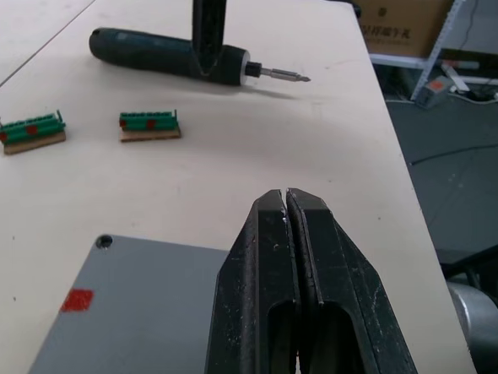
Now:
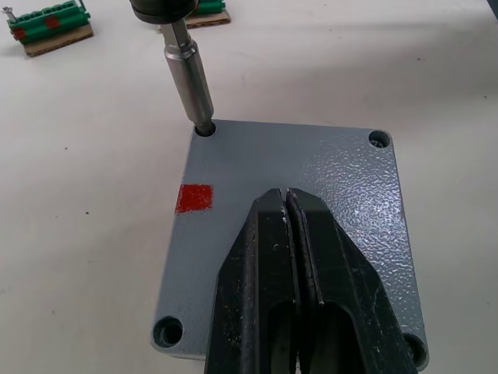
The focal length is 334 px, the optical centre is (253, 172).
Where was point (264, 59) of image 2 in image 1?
[200, 172]
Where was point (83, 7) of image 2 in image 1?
[60, 118]
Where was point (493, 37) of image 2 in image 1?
[398, 166]
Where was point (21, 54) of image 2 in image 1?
[0, 152]
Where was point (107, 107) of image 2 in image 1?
[58, 205]
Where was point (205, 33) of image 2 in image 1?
[156, 146]
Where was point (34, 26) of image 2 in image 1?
[15, 132]
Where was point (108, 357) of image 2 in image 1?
out of view
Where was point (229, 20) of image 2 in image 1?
[179, 136]
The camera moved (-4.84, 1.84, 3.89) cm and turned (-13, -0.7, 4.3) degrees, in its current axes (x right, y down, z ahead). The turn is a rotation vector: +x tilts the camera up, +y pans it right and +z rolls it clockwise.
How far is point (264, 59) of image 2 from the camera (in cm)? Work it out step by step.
Same point in image 1: (200, 172)
Lens distortion: small
With the camera's turn undone = (200, 172) rotated by (13, 0.7, -4.3) degrees = (200, 99)
Disparity in x = 200 − 264 = -64 px
Pixels from centre = 200 − 253 = -53 px
Depth = (focal length × move right − pixels from centre × move ahead) ÷ disparity = (334 × (-4.84) − (-53) × 3.89) ÷ (-64) = (-1616.56 − (-206.17)) ÷ (-64) = -1410.39 ÷ (-64) = 22.0 cm
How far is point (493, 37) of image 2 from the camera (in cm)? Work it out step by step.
Same point in image 1: (398, 166)
Lens distortion: small
With the camera's turn undone = (398, 166) rotated by (13, 0.7, -4.3) degrees = (404, 77)
Disparity in x = 404 − 493 = -89 px
Pixels from centre = 404 − 253 = 151 px
Depth = (focal length × move right − pixels from centre × move ahead) ÷ disparity = (334 × (-4.84) − 151 × 3.89) ÷ (-89) = (-1616.56 − 587.39) ÷ (-89) = -2203.95 ÷ (-89) = 24.8 cm
